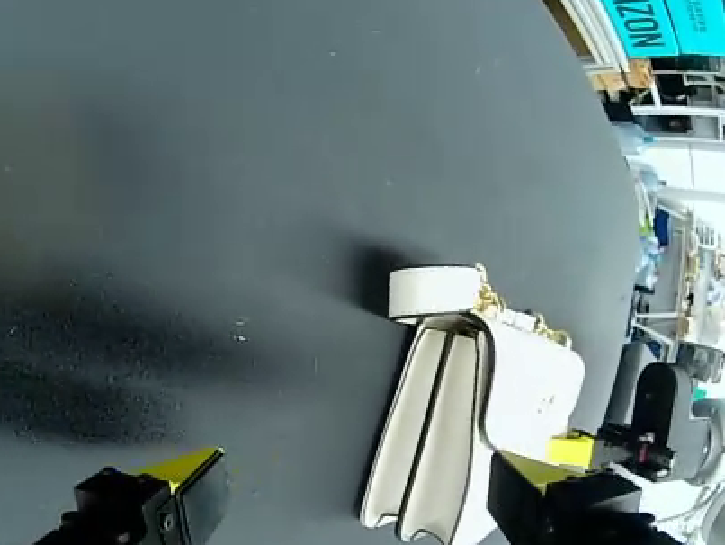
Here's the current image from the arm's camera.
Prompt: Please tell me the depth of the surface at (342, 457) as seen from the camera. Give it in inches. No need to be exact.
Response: Approximately 7 in

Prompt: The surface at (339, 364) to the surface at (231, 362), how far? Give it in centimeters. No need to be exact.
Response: Approximately 5 cm

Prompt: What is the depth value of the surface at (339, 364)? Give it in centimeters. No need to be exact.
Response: Approximately 18 cm

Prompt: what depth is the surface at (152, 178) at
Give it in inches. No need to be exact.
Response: Approximately 5 in

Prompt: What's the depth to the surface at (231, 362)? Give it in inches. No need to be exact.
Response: Approximately 6 in

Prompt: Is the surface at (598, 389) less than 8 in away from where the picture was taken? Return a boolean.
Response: False

